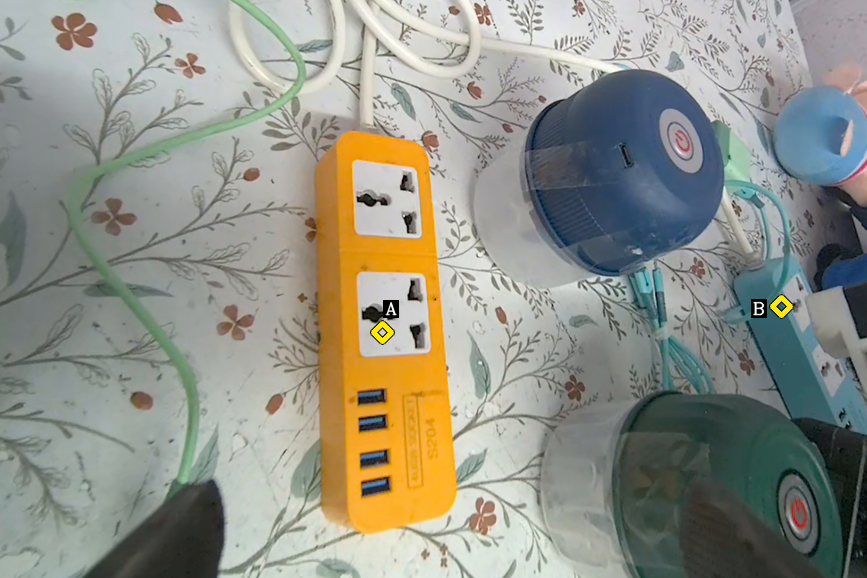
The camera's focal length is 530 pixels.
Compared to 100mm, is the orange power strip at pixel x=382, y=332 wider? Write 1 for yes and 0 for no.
0
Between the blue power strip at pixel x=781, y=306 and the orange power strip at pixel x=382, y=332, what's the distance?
about 316mm
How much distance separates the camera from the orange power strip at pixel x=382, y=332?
about 222mm
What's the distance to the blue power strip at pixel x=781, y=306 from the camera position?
about 388mm
